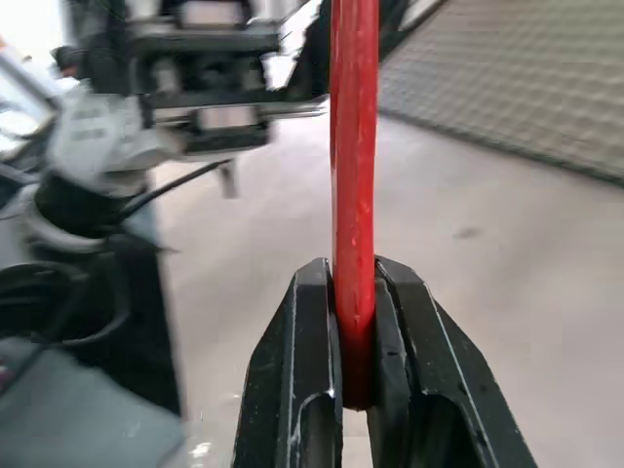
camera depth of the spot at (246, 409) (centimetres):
5.7
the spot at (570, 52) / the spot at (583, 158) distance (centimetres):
8.5
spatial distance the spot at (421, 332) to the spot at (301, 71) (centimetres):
11.5
